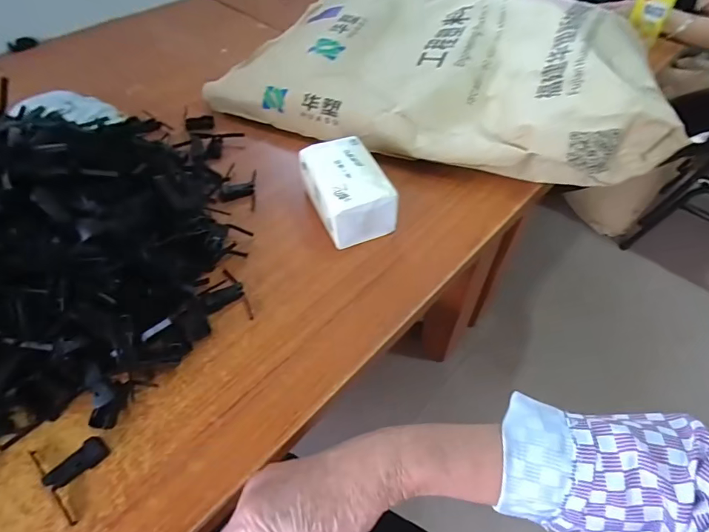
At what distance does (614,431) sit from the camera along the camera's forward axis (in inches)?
10.07

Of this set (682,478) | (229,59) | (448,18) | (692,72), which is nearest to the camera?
(682,478)

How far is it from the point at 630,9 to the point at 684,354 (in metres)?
0.986

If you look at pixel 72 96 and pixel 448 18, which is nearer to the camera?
pixel 72 96

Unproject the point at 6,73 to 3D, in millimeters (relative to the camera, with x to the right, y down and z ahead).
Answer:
(-596, -330, 732)

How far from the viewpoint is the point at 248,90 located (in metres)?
0.703

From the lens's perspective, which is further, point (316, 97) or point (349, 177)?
point (316, 97)

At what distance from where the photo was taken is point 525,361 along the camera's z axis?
1078mm

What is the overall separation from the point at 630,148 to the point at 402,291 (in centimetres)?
34.6

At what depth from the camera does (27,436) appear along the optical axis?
0.393m

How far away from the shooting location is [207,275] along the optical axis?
1.659 feet

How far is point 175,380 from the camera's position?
1.417ft

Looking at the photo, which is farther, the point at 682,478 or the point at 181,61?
the point at 181,61

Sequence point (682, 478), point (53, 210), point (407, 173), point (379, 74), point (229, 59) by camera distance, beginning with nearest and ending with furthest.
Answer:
point (682, 478), point (53, 210), point (407, 173), point (379, 74), point (229, 59)

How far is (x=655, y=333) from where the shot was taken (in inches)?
50.10

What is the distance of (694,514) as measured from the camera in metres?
0.222

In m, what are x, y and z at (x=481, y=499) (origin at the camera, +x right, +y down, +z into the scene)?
(0.080, 0.147, 0.260)

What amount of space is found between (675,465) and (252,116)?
2.256 ft

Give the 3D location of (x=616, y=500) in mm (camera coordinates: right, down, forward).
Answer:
(156, 139, 241)

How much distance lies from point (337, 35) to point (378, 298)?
0.510 metres

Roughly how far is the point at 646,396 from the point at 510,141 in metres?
1.163

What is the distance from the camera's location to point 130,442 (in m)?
0.392

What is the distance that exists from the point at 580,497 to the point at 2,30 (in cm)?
147.9
